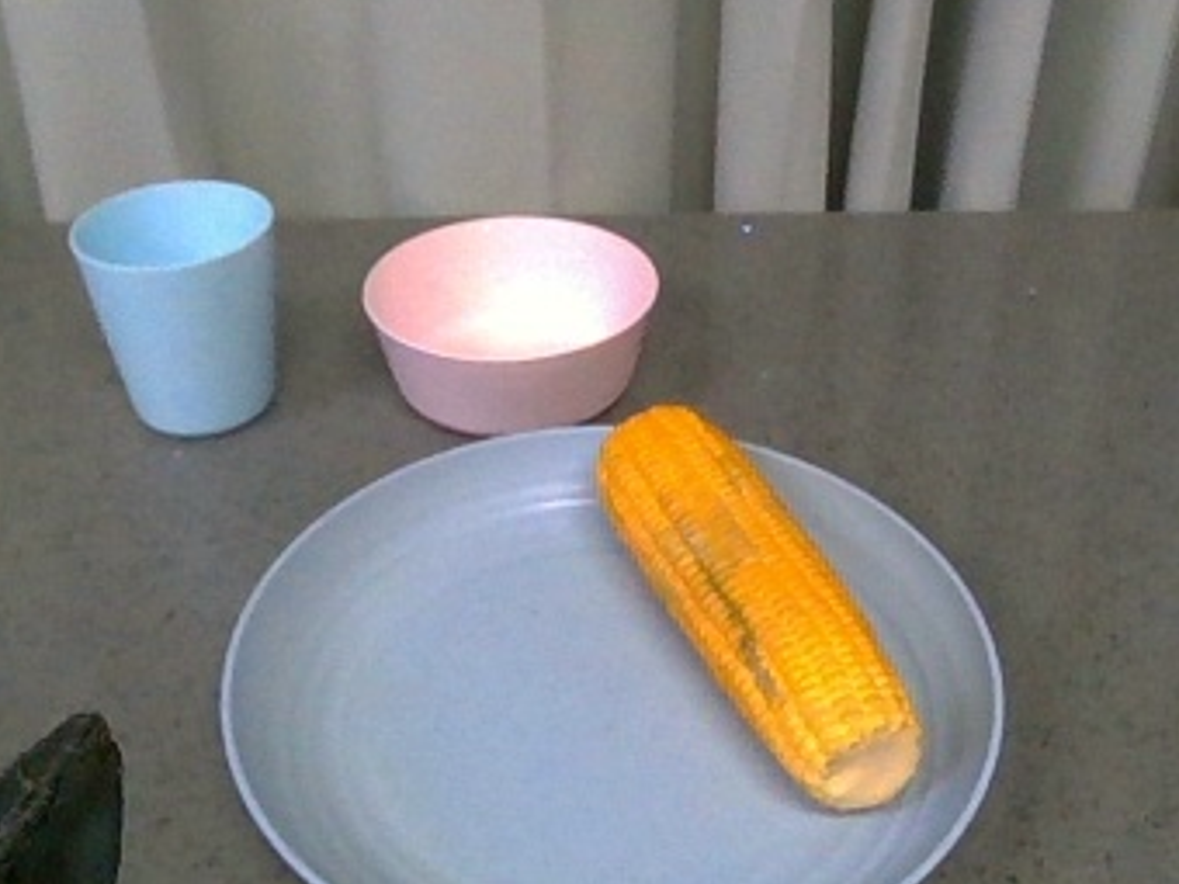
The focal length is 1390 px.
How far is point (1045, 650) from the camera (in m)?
0.447
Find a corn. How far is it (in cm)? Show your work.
Pixel: (761, 594)
Edges: (699, 652), (826, 562)
Size in pixels = sqrt((826 - 699)**2 + (652 - 562)**2) = 156 px
Actual size ~ 4.6 cm
Depth = focal length * actual size / size in pixels = 1390 * 4.6 / 156 = 41.0 cm
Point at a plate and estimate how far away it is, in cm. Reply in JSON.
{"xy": [466, 767], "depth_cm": 40.2}
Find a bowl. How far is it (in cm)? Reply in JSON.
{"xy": [508, 320], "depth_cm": 60.8}
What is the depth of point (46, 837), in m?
0.085
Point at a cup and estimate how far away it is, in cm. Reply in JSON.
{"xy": [175, 306], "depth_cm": 50.9}
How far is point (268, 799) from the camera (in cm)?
36.9
